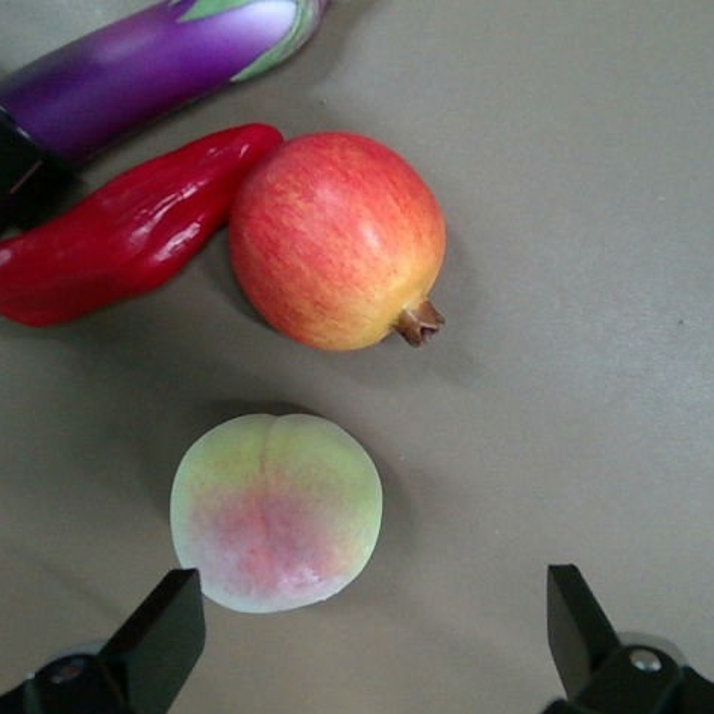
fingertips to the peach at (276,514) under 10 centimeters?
Yep.
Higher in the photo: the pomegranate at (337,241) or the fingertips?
The pomegranate at (337,241).
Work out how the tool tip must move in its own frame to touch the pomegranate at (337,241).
Left: 1.3 centimeters, then up: 9.6 centimeters, then forward: 3.2 centimeters.
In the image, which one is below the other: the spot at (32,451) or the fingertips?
The fingertips.
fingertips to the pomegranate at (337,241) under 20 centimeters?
Yep.
